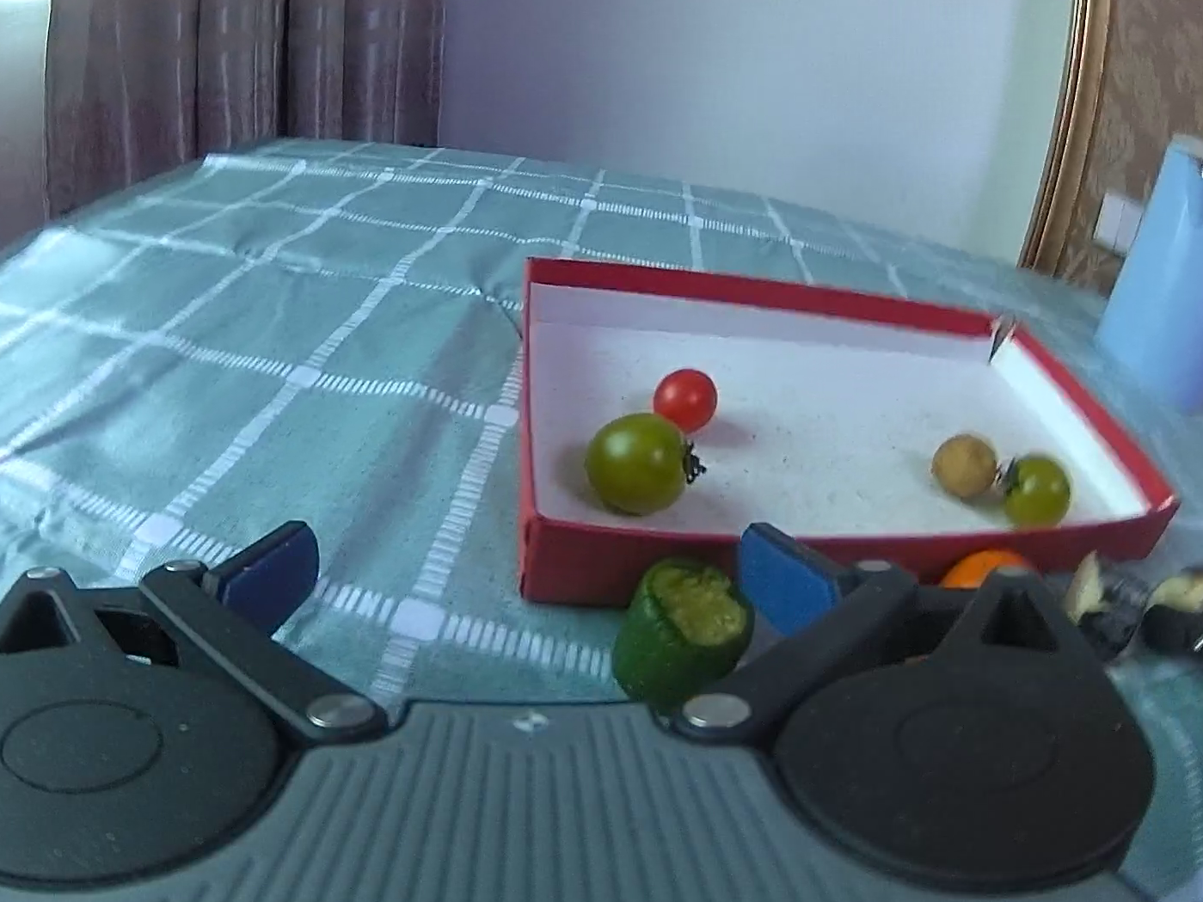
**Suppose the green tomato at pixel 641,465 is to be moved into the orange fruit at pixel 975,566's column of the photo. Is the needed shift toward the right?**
Yes.

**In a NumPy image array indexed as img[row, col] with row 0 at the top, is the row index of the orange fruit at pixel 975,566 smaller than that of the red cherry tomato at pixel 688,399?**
No.

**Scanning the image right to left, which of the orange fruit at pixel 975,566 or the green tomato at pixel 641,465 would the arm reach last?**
The green tomato.

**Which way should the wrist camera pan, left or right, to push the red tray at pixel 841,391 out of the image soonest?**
Left.

